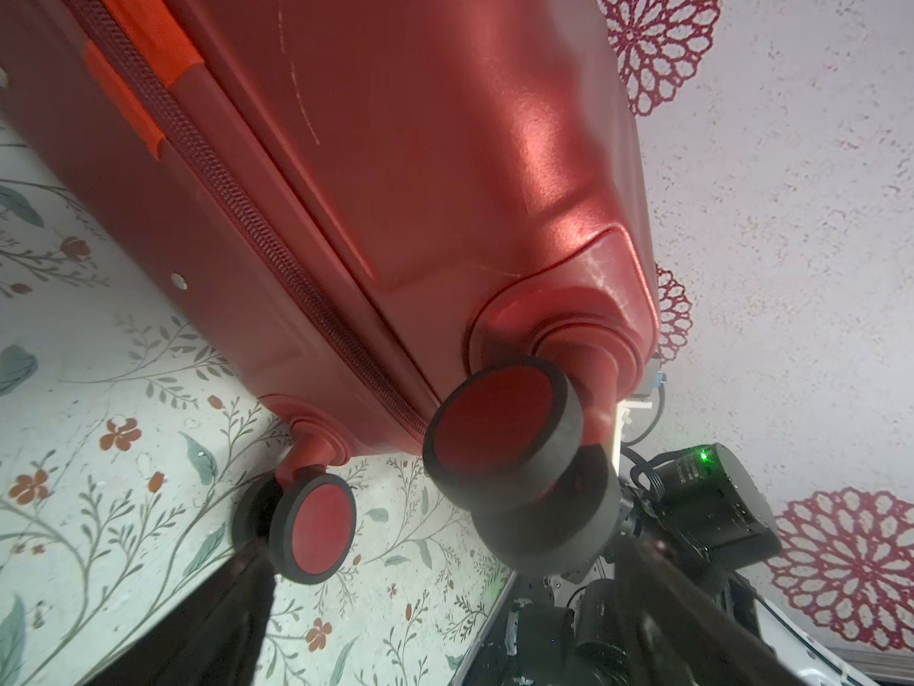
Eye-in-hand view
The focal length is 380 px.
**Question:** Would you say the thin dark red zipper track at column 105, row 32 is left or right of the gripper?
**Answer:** Pretty sure it's left.

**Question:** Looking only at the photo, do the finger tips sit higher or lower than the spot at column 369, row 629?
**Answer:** In the photo, the finger tips appear higher than the spot at column 369, row 629.

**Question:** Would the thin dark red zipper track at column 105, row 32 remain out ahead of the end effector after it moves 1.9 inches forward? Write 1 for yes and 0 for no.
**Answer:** 1

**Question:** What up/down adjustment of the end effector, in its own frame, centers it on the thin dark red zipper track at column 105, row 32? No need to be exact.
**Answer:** Target offset 5 inches up.

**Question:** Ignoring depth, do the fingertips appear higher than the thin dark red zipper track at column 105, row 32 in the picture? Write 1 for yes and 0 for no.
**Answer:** 0.

